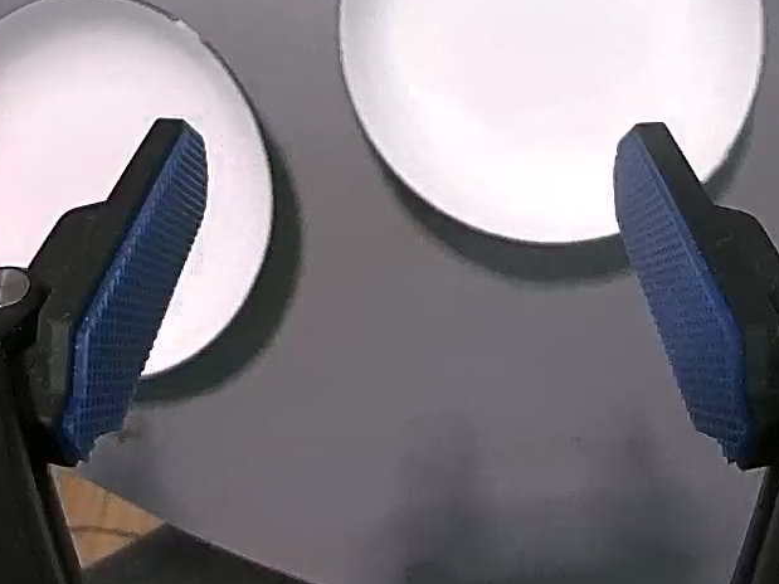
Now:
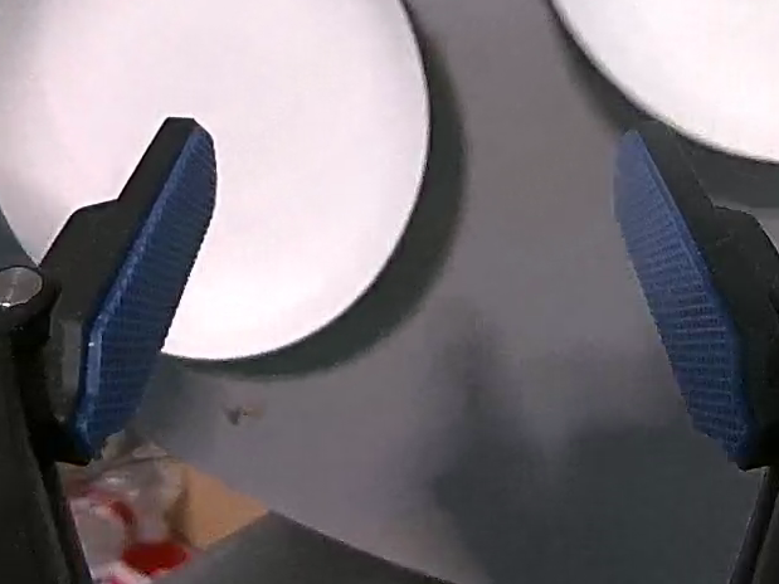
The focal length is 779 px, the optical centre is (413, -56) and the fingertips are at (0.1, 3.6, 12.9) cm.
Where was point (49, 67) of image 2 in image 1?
out of view
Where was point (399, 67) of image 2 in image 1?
[251, 167]
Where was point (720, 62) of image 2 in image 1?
[494, 172]
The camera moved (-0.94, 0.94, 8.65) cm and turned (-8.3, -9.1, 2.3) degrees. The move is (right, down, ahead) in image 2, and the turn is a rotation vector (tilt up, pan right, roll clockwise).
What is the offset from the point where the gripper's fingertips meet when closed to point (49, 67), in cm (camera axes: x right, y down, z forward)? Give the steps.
Same point in image 1: out of view, so can't triangulate
Estimated depth: about 26.3 cm
Right of the camera: about -13.5 cm
Down from the camera: about 4.5 cm
Offset = (right, down, depth) - fingertips = (-13.5, 4.5, 26.3) - (0.1, 3.6, 12.9) = (-13.6, 0.9, 13.4) cm
Between the fingers? no
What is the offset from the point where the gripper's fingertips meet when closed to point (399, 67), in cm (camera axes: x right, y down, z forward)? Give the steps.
Same point in image 1: (251, 167)
Lens distortion: too large to triangulate
Estimated depth: about 22.5 cm
Right of the camera = (x - centre x) * depth / focal length = (399 - 413) * 22.5 / 779 = -0.4 cm
Down from the camera = (y - centre y) * depth / focal length = (67 - (-56)) * 22.5 / 779 = 3.6 cm
Offset = (right, down, depth) - fingertips = (-0.4, 3.6, 22.5) - (0.1, 3.6, 12.9) = (-0.5, 0.0, 9.6) cm
Between the fingers? no
